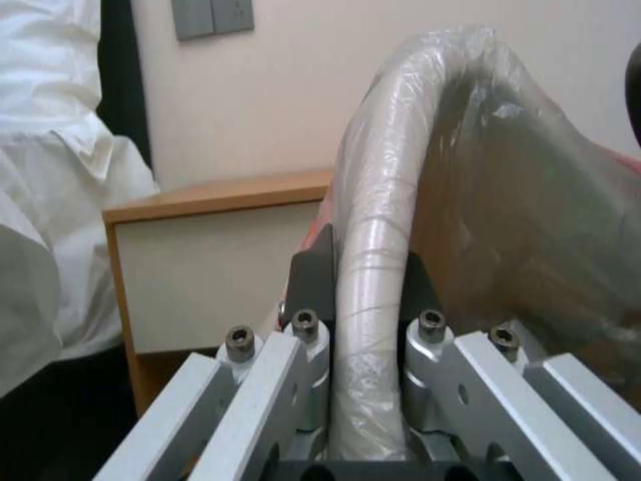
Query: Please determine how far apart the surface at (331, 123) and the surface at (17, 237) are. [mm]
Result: 591
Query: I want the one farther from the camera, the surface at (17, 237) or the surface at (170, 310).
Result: surface at (170, 310)
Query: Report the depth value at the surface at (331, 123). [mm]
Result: 738
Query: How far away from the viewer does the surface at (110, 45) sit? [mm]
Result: 664
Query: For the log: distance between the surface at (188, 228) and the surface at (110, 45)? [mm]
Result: 443
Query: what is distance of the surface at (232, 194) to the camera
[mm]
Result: 433
